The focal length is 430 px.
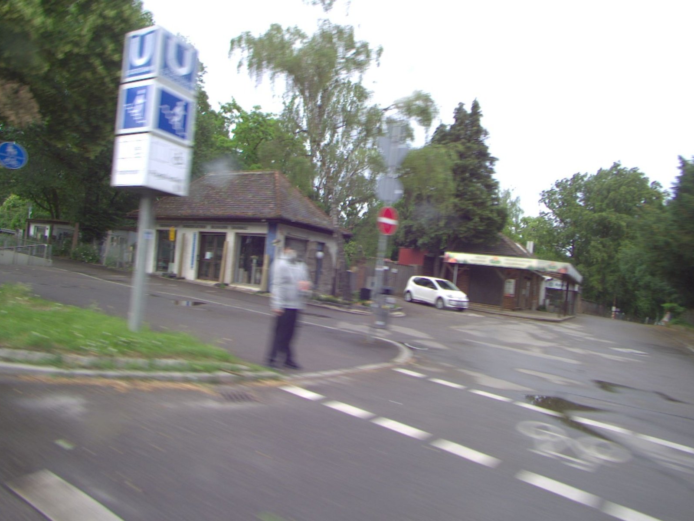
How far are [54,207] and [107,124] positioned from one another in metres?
33.6

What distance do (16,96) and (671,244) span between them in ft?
83.8

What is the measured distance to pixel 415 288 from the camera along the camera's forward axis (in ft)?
74.6

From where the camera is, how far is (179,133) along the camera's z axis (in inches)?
245

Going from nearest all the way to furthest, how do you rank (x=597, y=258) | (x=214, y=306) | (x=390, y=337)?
(x=390, y=337) → (x=214, y=306) → (x=597, y=258)

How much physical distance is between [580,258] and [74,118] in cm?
5914

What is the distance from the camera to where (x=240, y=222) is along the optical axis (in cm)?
2001

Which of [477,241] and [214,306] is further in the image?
[477,241]

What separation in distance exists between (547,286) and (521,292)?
38.0 feet

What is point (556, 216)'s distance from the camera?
5767 centimetres

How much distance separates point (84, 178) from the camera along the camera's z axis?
1111 inches

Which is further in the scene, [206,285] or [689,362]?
[206,285]

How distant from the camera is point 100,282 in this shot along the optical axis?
589 inches

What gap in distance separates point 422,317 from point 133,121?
1346cm

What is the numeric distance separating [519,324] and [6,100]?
17609 millimetres

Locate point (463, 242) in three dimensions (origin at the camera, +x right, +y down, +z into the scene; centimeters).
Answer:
(753, -114, 2771)

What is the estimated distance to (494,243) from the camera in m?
25.1

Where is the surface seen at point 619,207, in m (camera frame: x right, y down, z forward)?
(34.37, -6.44, 54.02)

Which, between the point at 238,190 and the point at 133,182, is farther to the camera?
the point at 238,190

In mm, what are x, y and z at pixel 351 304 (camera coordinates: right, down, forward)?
(190, 1614, 16438)

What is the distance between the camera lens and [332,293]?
1979cm

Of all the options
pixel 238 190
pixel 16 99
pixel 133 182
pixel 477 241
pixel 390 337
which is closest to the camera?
pixel 133 182

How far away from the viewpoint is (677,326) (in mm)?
32208
